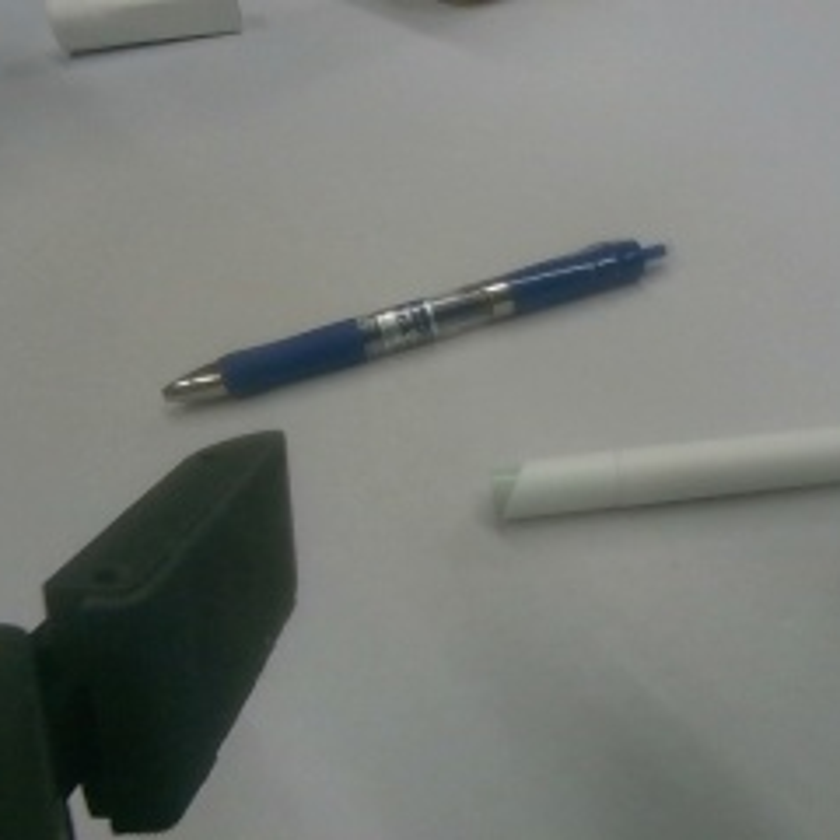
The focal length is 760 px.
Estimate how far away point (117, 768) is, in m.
0.067
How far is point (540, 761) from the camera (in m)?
0.140
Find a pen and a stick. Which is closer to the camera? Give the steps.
Pen: at (414, 323), depth ≈ 21.2 cm
Stick: at (817, 460), depth ≈ 17.5 cm
Depths: 17.5 < 21.2
Closer to the camera: stick
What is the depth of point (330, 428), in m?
0.199
